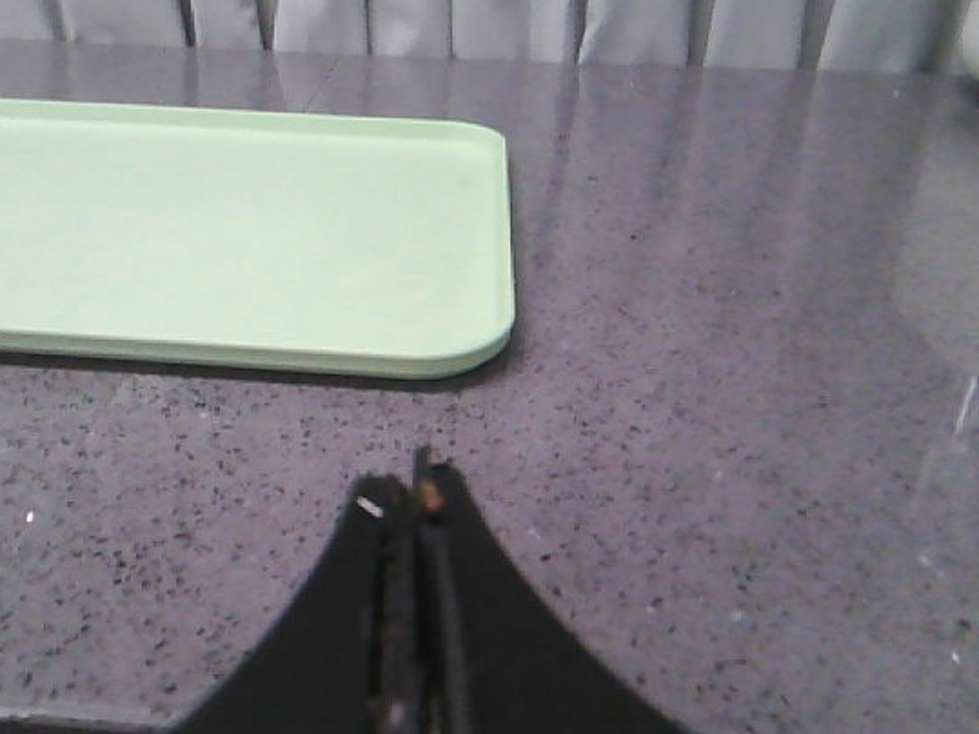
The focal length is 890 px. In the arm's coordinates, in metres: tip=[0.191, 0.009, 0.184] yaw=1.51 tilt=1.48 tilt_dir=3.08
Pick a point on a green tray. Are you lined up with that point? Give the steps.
Green tray: pixel (266, 240)
Where the gripper would land if lowered vertically: below the image
Error right in the image ≈ -0.063 m
Error up in the image ≈ 0.274 m
Image right, in the arm's axes = (cos(yaw), sin(yaw)) = (cos(1.51), sin(1.51)) = (0.061, 0.998)
Image up, in the arm's axes = (-sin(yaw), cos(yaw)) = (-0.998, 0.061)
Move = error right × image right + error up × image up = -0.063 × (0.061, 0.998) + 0.274 × (-0.998, 0.061) = (-0.277, -0.046) m
New position = tip + move = (0.191, 0.009) + (-0.277, -0.046) = (-0.086, -0.037) m
Distance to move = √((-0.277)² + (-0.046)²) = 0.281 m
Lined up (within 0.02 m)? 0.281 ≥ 0.02, so no
